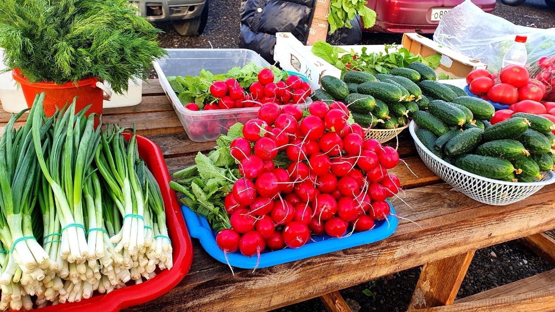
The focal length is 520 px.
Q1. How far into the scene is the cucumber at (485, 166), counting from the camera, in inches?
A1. about 32.5 inches

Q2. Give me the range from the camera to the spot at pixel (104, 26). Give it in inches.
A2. about 33.1 inches

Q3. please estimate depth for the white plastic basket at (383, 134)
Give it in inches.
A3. about 38.5 inches

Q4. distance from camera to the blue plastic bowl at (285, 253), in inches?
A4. about 27.4 inches

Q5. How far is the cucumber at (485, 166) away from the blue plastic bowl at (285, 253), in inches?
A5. about 14.3 inches

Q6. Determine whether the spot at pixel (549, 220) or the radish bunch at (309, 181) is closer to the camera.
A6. the radish bunch at (309, 181)

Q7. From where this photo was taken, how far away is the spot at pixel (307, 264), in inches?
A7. about 28.3 inches

